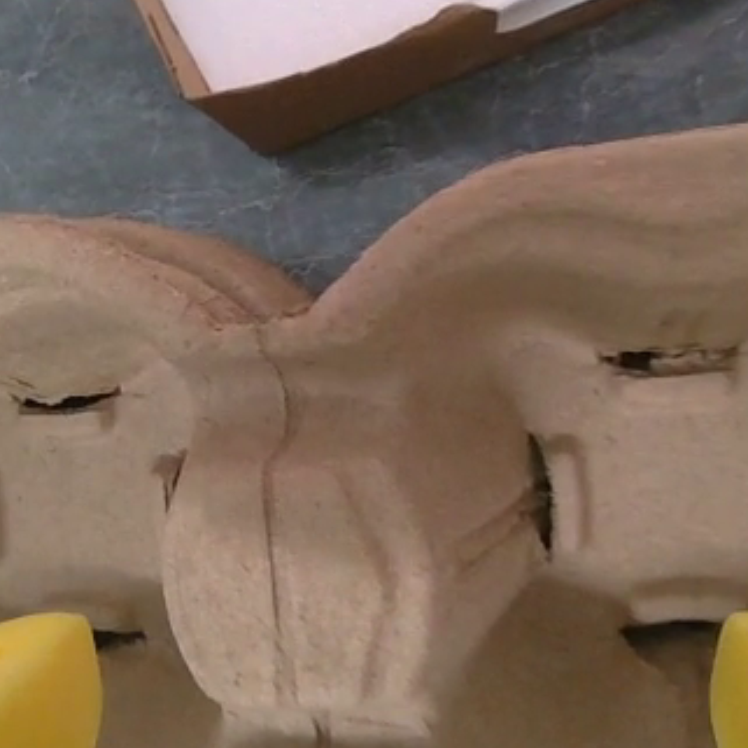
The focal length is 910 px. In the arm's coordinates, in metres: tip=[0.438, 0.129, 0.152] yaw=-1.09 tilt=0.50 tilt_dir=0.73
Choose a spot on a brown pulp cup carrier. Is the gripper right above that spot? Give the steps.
Brown pulp cup carrier: pixel (425, 523)
Where the gripper would land: (429, 591)
Error right in the picture ≈ -0.001 m
Error up in the picture ≈ 0.009 m
Picture right, in the arm's axes = (cos(yaw), sin(yaw)) = (cos(-1.09), sin(-1.09)) = (0.462, -0.887)
Picture up, in the arm's axes = (-sin(yaw), cos(yaw)) = (0.887, 0.462)
Move = error right × picture right + error up × picture up = -0.001 × (0.462, -0.887) + 0.009 × (0.887, 0.462) = (0.008, 0.005) m
Target = tip + move = (0.438, 0.129) + (0.008, 0.005) = (0.446, 0.134) m
Length of the move = √(0.008² + 0.005²) = 0.009 m
Lined up (within 0.02 m)? 0.009 < 0.02, so yes
